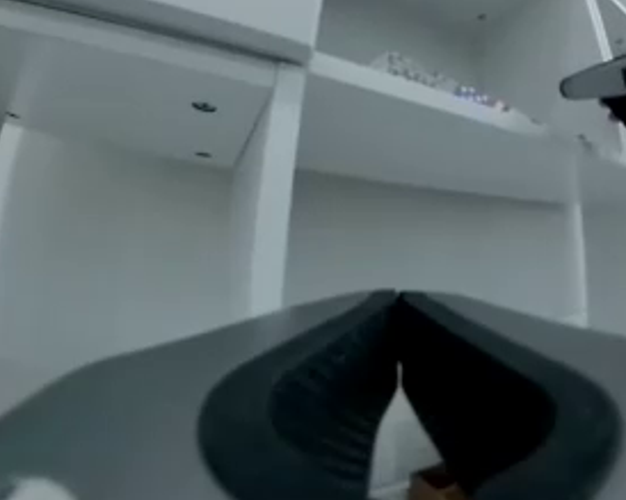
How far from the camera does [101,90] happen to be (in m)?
0.198

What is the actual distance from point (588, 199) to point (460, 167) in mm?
415

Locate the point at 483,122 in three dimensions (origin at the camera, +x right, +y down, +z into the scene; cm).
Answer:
(12.8, -9.1, 22.6)

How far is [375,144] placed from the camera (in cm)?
30.3

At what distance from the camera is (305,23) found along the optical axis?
0.511ft

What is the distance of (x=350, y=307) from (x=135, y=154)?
376mm

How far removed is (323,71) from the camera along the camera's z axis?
178mm

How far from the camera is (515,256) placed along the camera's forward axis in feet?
1.883

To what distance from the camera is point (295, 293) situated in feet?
1.490

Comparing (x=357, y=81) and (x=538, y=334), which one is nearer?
(x=538, y=334)

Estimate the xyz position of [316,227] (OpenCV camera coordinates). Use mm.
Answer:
(4, -29, 455)

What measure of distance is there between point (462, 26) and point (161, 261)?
1.996 ft

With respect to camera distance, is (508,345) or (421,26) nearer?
(508,345)

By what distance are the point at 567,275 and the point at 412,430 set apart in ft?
1.433

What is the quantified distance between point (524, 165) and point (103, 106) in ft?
1.349

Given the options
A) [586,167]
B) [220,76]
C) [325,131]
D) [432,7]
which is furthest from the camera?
[432,7]

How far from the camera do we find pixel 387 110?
22.1cm

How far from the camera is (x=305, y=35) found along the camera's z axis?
156mm

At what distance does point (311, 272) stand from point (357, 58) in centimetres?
30.3

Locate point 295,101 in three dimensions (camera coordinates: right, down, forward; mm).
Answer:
(-11, -76, 170)

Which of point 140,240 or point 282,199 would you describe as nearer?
point 282,199

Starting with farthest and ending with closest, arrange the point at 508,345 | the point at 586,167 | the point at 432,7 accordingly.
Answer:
the point at 432,7 > the point at 586,167 > the point at 508,345

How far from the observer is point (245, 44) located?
15.5 centimetres
